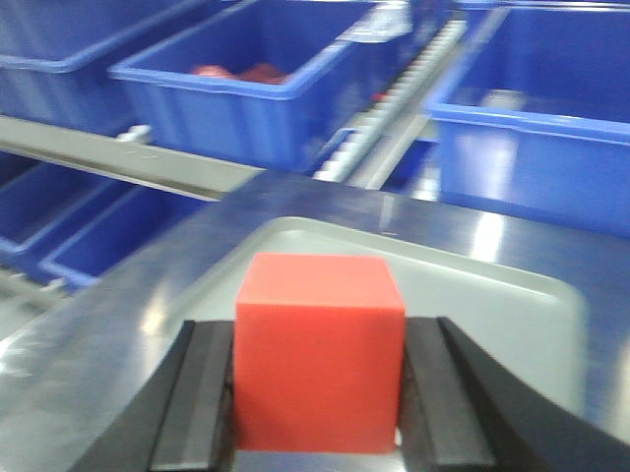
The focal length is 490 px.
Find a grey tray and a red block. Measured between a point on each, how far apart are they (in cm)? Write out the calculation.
Grey tray: pixel (492, 285), depth ~ 47.7 cm
Red block: pixel (317, 348), depth ~ 9.9 cm
Difference in the image plane ~ 17.6 cm
Depth difference = 47.7 - 9.9 = 37.8 cm
Total distance = sqrt(difference in the image plane**2 + depth difference**2) = sqrt(17.6**2 + 37.8**2) = 41.7 cm
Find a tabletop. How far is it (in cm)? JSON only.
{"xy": [129, 325], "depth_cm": 47.7}
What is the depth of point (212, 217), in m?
0.679
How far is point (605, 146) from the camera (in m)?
0.496
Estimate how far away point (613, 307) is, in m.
0.442
